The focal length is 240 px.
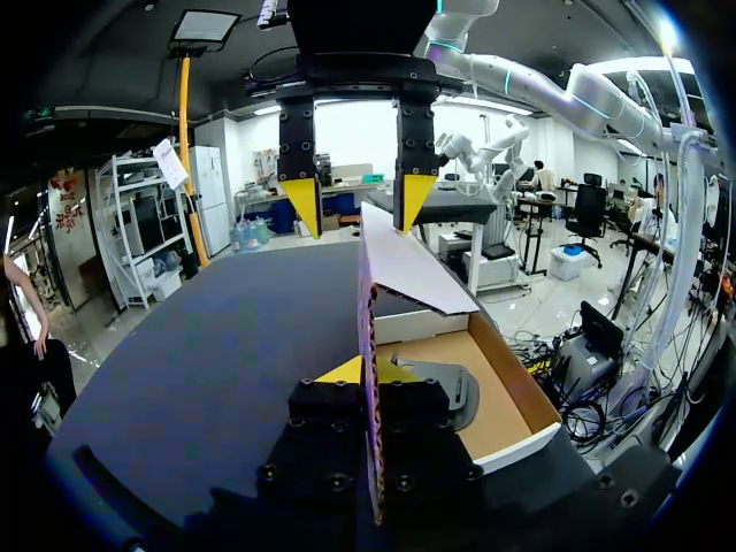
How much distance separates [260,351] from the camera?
0.287 meters

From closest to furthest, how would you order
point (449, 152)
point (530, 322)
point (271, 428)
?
point (271, 428)
point (449, 152)
point (530, 322)

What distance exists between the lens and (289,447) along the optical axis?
0.200 feet

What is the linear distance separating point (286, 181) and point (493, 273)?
6.065 feet

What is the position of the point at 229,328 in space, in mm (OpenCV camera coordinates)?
(-226, 94, 337)

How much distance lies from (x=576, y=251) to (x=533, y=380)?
8.571ft

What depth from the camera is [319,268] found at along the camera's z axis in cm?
54.2

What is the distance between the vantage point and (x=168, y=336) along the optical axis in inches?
12.19

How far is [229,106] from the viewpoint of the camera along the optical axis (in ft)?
11.317

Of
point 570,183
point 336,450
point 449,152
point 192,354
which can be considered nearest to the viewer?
point 336,450

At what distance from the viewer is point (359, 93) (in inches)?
4.66

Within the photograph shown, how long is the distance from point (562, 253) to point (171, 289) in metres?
4.357

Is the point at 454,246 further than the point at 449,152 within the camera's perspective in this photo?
Yes

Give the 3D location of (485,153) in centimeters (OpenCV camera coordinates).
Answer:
(69.5, -69.9, 121.9)

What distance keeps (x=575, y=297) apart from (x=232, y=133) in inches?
236.24

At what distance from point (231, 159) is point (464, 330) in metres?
5.154

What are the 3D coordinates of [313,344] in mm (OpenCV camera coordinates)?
(-73, 97, 299)

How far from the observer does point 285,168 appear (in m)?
0.121

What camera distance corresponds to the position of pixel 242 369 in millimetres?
253

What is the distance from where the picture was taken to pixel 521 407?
0.548ft

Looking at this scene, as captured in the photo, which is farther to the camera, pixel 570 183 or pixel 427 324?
pixel 570 183

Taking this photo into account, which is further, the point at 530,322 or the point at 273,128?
the point at 273,128

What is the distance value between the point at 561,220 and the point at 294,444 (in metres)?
6.095
